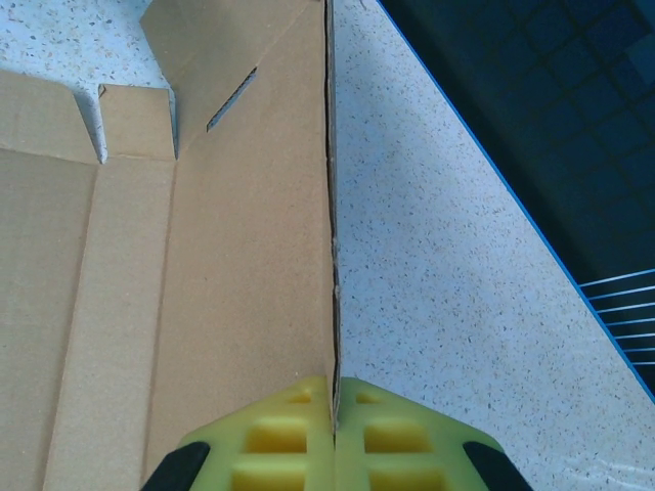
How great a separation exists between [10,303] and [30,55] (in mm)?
168

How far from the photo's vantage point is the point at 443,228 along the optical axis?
1.243 feet

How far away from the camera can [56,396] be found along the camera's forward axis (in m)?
0.218

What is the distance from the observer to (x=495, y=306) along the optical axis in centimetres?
38.0

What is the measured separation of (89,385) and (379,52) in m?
0.382

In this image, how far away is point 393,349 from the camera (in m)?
0.322

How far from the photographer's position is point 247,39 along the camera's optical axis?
0.652ft

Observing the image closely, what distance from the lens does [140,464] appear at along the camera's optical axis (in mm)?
220

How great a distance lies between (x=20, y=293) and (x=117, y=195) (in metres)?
0.078

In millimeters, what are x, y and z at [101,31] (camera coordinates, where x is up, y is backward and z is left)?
(161, -292, 167)

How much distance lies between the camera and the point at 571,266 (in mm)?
452

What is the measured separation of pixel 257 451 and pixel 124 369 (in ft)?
0.654

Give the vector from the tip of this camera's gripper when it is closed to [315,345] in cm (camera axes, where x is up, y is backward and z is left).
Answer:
(0.6, -2.6, 0.5)

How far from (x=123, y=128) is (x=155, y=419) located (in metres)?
0.184

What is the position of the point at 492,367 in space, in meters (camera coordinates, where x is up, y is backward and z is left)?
(-0.106, -0.358, -0.147)

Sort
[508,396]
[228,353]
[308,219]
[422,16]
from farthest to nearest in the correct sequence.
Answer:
[422,16], [508,396], [228,353], [308,219]

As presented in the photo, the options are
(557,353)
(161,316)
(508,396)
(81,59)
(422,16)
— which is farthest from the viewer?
(422,16)

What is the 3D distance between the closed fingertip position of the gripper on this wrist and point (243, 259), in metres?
0.091

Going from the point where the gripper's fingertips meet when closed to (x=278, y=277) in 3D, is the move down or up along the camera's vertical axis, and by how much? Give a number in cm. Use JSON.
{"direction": "up", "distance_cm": 2.5}

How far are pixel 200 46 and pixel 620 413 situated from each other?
513mm

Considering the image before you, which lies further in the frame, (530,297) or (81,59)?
(530,297)

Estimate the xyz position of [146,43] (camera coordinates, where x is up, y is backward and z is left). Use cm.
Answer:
(15.9, -30.5, 14.0)

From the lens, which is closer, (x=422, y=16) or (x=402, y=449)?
(x=402, y=449)

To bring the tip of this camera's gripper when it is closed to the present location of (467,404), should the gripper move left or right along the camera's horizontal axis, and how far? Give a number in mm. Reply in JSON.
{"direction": "right", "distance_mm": 115}

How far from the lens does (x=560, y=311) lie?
0.416 metres

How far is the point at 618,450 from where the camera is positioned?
1.300 feet

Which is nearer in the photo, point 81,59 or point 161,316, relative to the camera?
point 161,316
